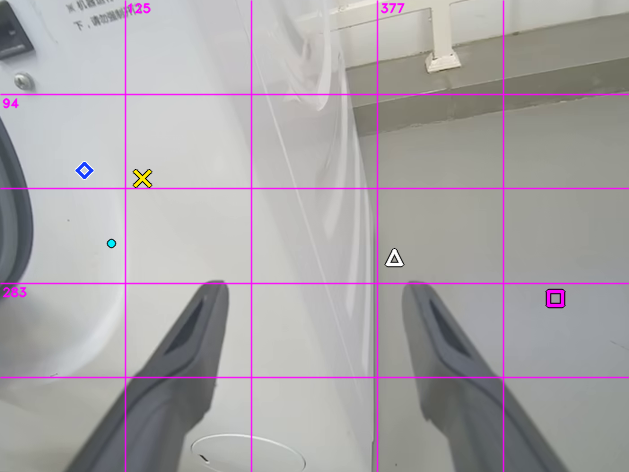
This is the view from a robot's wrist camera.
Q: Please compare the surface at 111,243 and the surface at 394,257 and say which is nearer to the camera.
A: the surface at 111,243
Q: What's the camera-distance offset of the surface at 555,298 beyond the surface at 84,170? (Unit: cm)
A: about 31.6 cm
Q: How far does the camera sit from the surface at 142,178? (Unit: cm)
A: about 19.6 cm
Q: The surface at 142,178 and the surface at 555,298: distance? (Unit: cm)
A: about 50.8 cm
